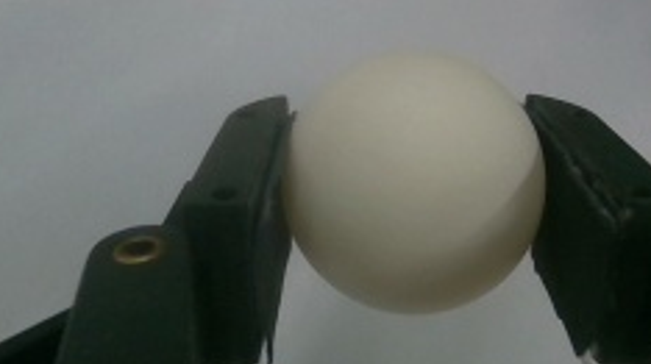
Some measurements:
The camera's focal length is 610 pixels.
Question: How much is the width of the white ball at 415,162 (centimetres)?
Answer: About 3.3 cm across.

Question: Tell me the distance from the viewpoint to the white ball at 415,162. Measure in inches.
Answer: Maybe 2.8 in.

